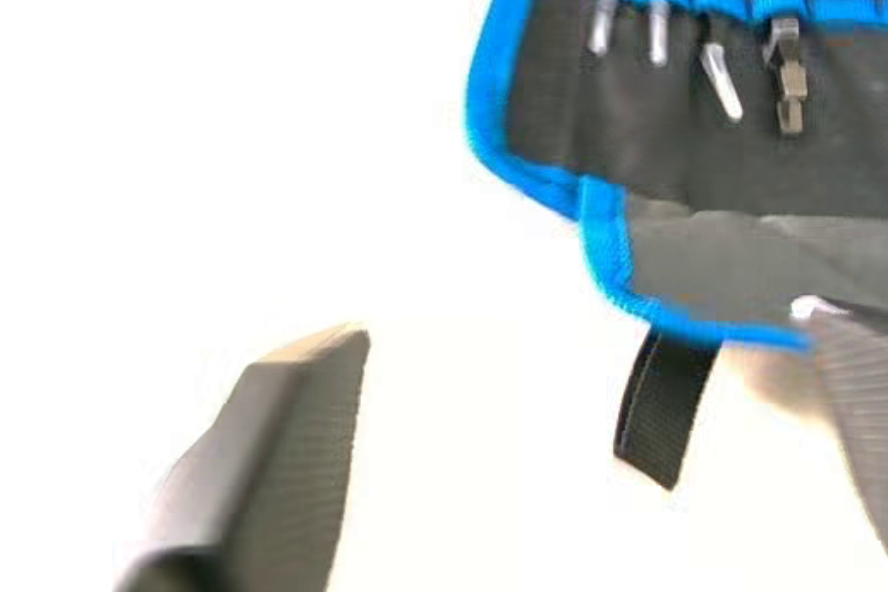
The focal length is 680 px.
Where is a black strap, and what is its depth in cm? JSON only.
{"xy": [667, 381], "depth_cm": 14.1}
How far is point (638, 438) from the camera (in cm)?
13.5
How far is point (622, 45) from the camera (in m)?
0.190
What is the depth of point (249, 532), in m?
0.062
